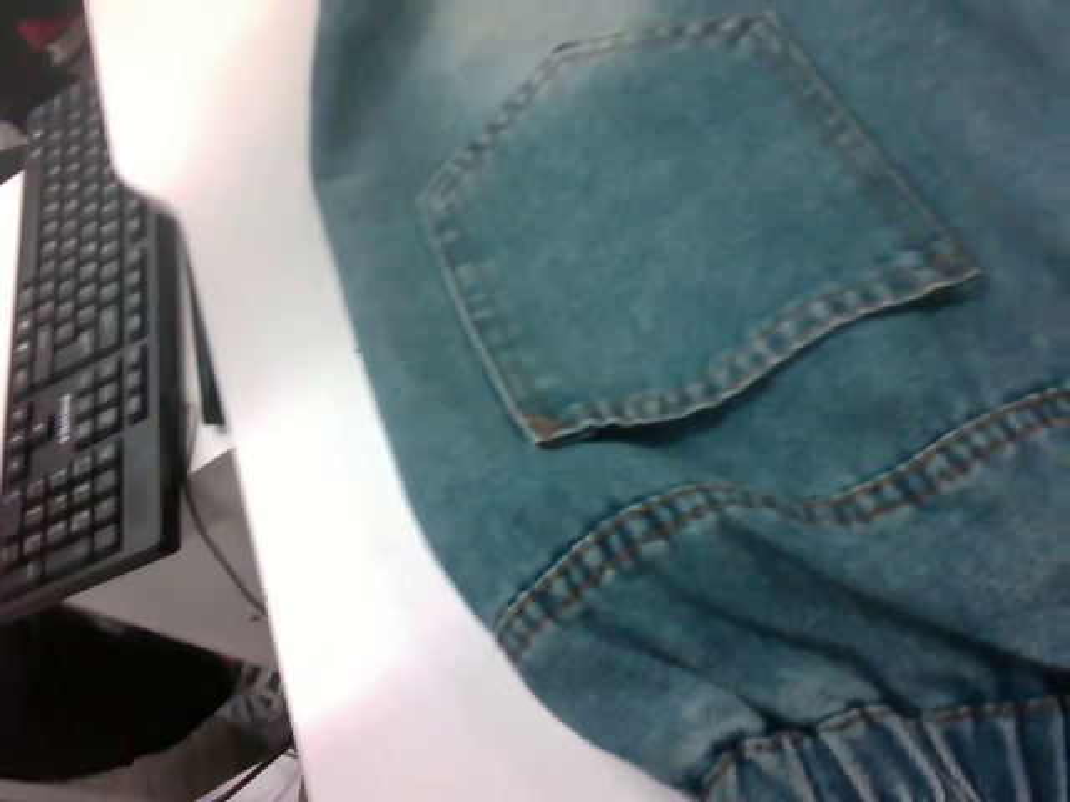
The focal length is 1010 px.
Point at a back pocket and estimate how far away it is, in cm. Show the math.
Location: (671, 213)
Edges: (461, 316), (853, 117)
Size in pixels = sqrt((853 - 461)^2 + (316 - 117)^2) = 440 px
True size ≈ 11.7 cm
Distance = focal length * true size / size in pixels = 1010 * 11.7 / 440 = 26.9 cm
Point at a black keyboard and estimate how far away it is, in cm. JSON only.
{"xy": [94, 393], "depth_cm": 65.4}
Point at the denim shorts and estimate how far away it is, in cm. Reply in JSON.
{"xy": [704, 274], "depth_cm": 26.1}
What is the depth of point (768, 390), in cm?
24.0
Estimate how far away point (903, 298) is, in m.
0.24
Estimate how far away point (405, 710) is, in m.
0.25
